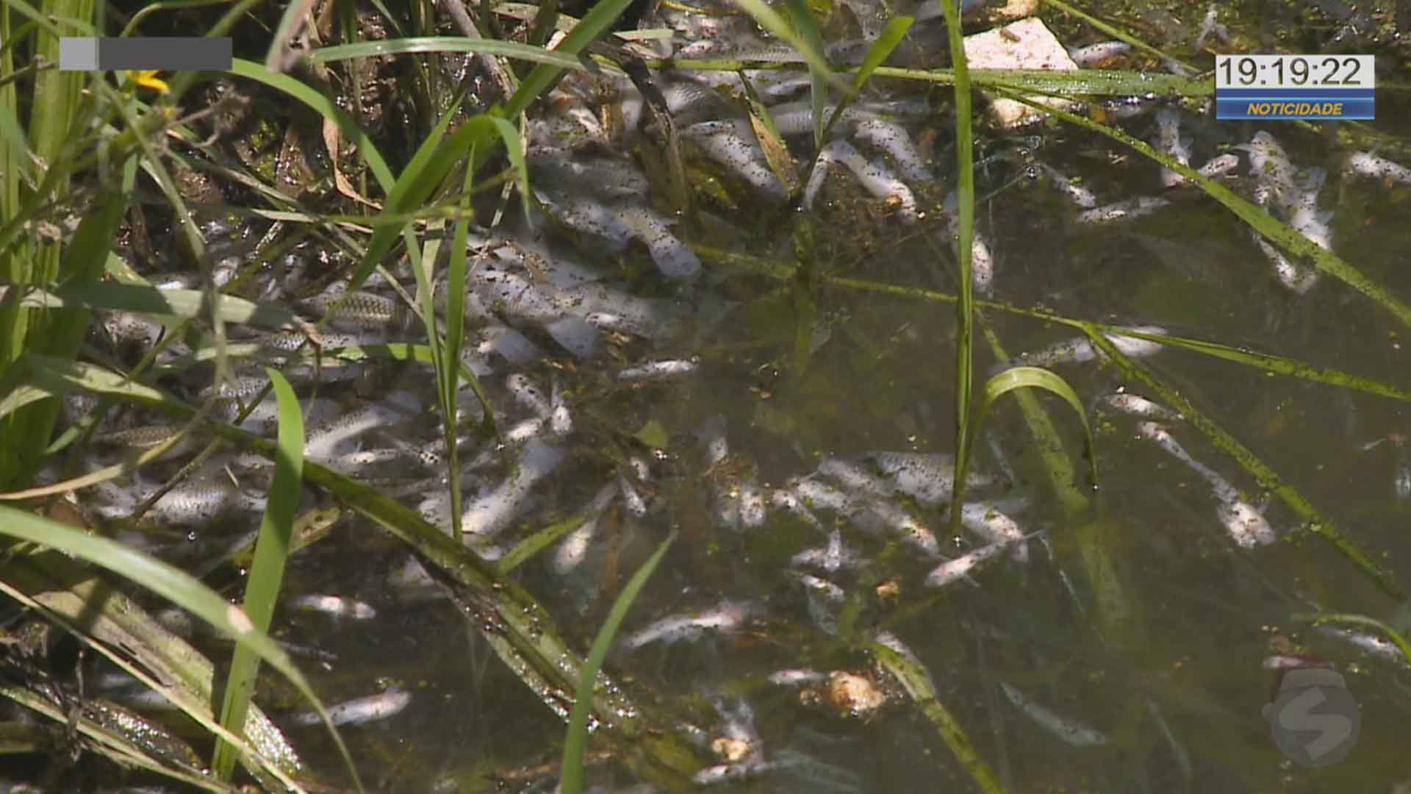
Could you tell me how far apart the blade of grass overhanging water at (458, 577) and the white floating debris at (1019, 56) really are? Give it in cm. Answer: 62 centimetres
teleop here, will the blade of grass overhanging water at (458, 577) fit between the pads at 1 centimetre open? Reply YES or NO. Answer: NO
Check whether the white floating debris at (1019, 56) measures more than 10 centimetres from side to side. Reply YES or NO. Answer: NO
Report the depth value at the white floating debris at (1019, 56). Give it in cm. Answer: 158 centimetres
